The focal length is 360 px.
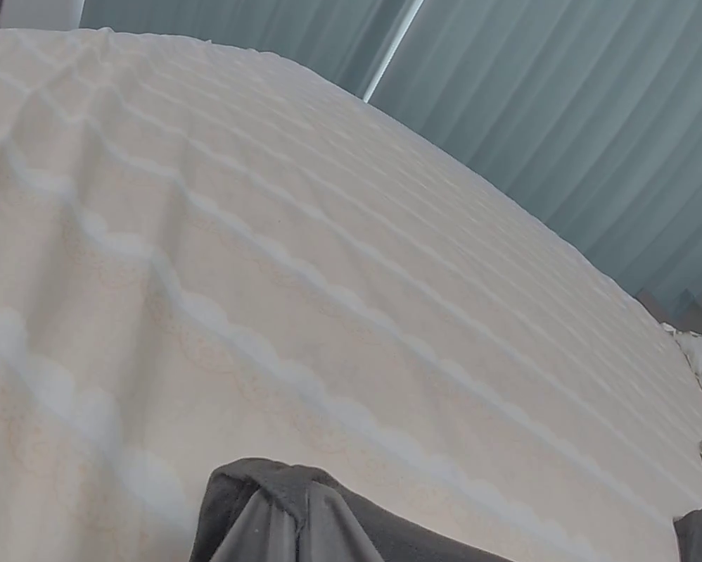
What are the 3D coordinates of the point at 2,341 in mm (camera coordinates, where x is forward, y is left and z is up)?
(93, 123, -20)

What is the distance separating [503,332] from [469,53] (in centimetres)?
126.1

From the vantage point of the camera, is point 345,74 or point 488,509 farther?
point 345,74

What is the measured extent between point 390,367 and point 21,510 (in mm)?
179

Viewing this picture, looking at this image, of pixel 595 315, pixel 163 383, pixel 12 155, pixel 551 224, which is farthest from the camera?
pixel 551 224

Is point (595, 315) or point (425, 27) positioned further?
point (425, 27)

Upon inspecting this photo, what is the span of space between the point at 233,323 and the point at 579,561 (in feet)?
0.79

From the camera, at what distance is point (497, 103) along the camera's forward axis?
1.25 meters

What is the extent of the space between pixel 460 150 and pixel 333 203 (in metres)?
1.21

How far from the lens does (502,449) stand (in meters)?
0.20

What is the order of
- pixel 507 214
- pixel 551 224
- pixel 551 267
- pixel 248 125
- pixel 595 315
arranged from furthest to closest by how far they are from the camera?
pixel 551 224
pixel 507 214
pixel 551 267
pixel 595 315
pixel 248 125

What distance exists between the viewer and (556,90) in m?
1.18

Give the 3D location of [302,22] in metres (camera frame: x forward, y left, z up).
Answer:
(1.255, 0.160, 1.011)

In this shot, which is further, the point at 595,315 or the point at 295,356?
the point at 595,315

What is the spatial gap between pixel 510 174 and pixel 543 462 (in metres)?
1.36

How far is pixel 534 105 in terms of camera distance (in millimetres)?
1224

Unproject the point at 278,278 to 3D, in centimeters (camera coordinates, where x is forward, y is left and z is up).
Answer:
(20.8, 4.2, 0.2)

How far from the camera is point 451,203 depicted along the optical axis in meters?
0.58

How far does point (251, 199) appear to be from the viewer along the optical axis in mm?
261

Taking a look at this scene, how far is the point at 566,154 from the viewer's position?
1.27 meters

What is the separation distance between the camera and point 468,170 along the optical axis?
996mm

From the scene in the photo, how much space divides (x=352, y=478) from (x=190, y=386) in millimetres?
76

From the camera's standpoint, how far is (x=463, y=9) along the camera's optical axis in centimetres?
111.9
